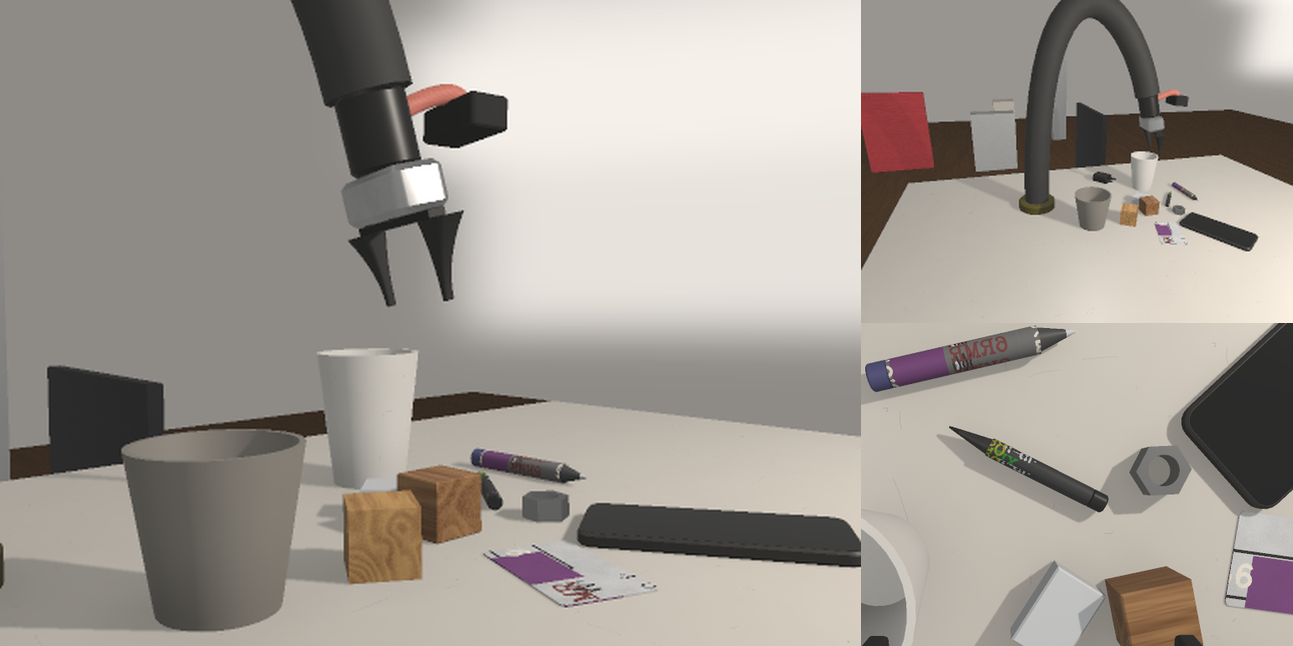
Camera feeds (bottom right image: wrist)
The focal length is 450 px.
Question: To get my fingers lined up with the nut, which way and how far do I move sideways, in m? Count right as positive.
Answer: 0.078

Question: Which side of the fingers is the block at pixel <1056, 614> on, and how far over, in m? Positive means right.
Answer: 0.014

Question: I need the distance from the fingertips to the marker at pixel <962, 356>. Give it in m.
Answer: 0.162

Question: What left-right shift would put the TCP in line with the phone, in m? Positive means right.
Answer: 0.140

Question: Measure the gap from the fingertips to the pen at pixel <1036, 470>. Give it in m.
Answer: 0.134

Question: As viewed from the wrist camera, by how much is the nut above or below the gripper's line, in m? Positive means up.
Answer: 0.020

